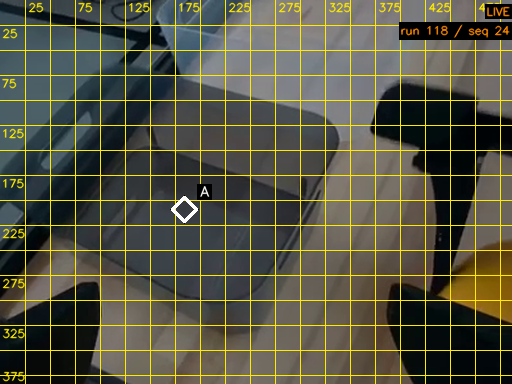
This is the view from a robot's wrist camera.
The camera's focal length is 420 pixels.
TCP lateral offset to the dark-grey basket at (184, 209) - 0.03 m left
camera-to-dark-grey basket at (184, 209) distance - 0.34 m
